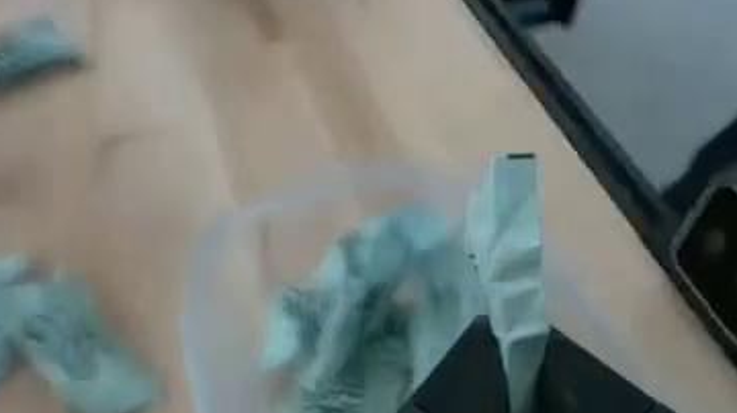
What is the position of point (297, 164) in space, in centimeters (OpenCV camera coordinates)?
(-2.7, -1.7, 27.2)

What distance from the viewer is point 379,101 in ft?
0.979

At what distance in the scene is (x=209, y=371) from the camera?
212 millimetres

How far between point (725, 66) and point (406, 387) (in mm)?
1829

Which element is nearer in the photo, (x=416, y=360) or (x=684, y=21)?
(x=416, y=360)

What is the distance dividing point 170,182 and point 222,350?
0.079 meters

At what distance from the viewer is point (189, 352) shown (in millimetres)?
216

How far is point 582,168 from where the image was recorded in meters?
0.270

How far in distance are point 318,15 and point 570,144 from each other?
145 mm

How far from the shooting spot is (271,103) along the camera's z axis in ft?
0.974

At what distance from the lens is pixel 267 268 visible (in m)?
0.238

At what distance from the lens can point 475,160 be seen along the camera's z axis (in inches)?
10.76

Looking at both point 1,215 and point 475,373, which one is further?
point 1,215

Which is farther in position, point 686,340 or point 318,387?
point 686,340

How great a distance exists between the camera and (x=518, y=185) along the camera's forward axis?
10.1 centimetres

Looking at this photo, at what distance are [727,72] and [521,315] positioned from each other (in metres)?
1.875

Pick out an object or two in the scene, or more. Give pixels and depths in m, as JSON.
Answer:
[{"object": "bin", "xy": [211, 295], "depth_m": 0.231}]

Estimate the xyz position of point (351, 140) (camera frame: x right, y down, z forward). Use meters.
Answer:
(-0.006, -0.028, 0.282)
